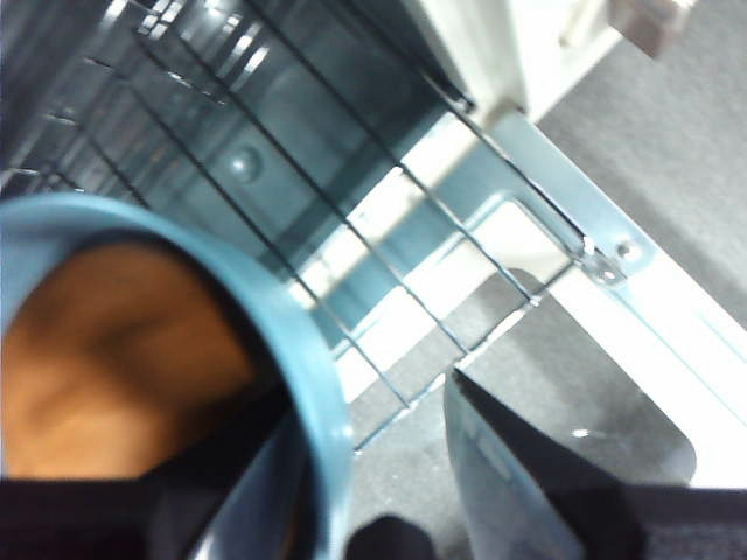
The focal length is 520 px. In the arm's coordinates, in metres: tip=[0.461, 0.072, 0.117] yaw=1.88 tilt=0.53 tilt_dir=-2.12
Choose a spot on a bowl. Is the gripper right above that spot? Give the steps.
Bowl: at (298, 351)
Spot straight below the gripper: (382, 379)
Error right in the picture ≈ -0.004 m
Error up in the picture ≈ 0.011 m
Picture right, in the arm's axes = (cos(yaw), sin(yaw)) = (cos(1.88), sin(1.88)) = (-0.304, 0.953)
Picture up, in the arm's axes = (-sin(yaw), cos(yaw)) = (-0.953, -0.304)
Move = error right × picture right + error up × picture up = -0.004 × (-0.304, 0.953) + 0.011 × (-0.953, -0.304) = (-0.009, -0.007) m
New position = tip + move = (0.461, 0.072) + (-0.009, -0.007) = (0.452, 0.065) m
Distance to move = √((-0.009)² + (-0.007)²) = 0.011 m
Lined up (within 0.02 m)? 0.011 < 0.02, so yes
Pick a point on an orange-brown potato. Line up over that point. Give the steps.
Orange-brown potato: at (118, 363)
Spot straight below the gripper: (382, 379)
Error right in the picture ≈ -0.046 m
Error up in the picture ≈ 0.006 m
Picture right, in the arm's axes = (cos(yaw), sin(yaw)) = (cos(1.88), sin(1.88)) = (-0.304, 0.953)
Picture up, in the arm's axes = (-sin(yaw), cos(yaw)) = (-0.953, -0.304)
Move = error right × picture right + error up × picture up = -0.046 × (-0.304, 0.953) + 0.006 × (-0.953, -0.304) = (0.008, -0.046) m
New position = tip + move = (0.461, 0.072) + (0.008, -0.046) = (0.469, 0.026) m
Distance to move = √(0.008² + (-0.046)²) = 0.047 m
Lined up before moving (within 0.02 m)? 0.047 ≥ 0.02, so no
